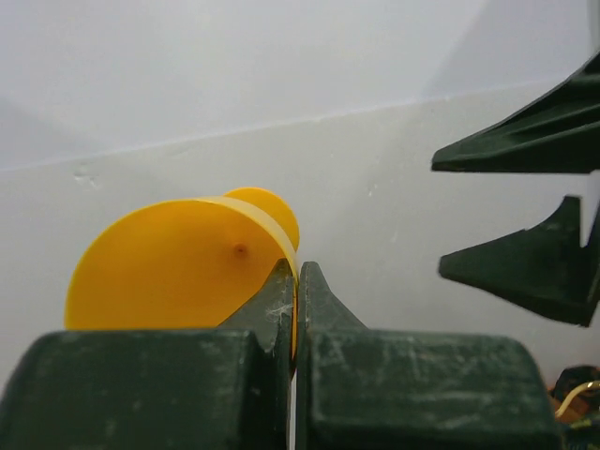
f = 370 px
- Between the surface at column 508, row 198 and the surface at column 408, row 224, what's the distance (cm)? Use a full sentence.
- A string stretched from the surface at column 508, row 198 to the surface at column 408, row 224 would measure 18.7 centimeters.
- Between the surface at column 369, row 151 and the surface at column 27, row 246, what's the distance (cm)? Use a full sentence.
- A string stretched from the surface at column 369, row 151 to the surface at column 27, row 246 would measure 48.2 centimeters.
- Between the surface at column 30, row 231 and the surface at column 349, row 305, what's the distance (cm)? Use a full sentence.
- A string stretched from the surface at column 30, row 231 to the surface at column 349, row 305 would measure 44.9 centimeters.
